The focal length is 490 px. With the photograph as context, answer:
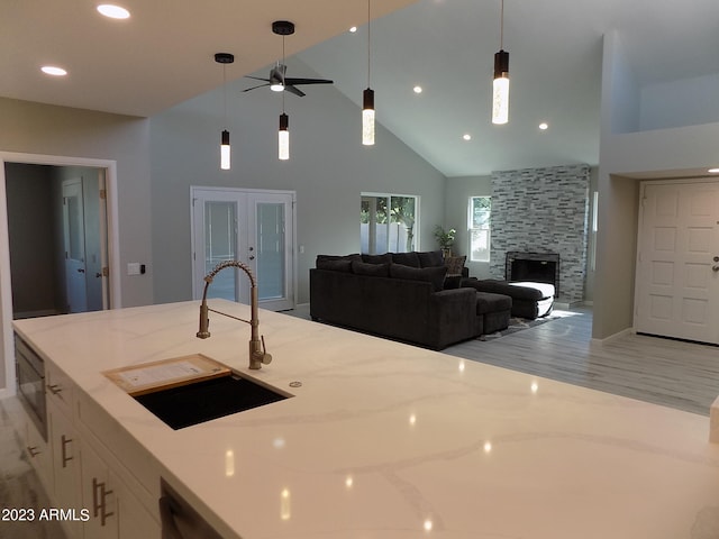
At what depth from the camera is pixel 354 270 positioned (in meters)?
6.67

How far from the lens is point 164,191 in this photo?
6.77m

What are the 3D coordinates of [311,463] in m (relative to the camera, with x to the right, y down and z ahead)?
(-0.11, 0.47, 1.18)

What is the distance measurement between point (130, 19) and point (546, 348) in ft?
17.3

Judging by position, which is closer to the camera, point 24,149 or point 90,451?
point 90,451

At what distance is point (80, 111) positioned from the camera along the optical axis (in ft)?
14.4

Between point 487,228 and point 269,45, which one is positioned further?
point 487,228

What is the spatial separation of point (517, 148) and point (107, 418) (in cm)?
865

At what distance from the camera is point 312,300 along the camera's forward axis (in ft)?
24.1

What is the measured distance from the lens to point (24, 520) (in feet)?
8.33

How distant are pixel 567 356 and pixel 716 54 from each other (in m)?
3.89

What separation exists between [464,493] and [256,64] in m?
2.91

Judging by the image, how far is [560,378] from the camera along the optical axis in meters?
4.71

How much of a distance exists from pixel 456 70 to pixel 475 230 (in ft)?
14.0

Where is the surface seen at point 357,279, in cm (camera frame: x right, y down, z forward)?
(-2, 13, 657)

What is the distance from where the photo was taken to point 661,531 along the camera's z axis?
92 centimetres

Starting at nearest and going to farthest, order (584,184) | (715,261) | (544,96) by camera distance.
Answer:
(715,261) → (544,96) → (584,184)

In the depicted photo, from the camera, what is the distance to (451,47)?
6.89m

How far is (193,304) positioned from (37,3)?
190cm

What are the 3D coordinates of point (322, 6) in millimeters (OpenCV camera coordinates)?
(-173, -1245, 2320)

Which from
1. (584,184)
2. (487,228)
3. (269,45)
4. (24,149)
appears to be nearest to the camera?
(269,45)

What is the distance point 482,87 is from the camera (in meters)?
7.43

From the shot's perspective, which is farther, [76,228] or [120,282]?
[76,228]
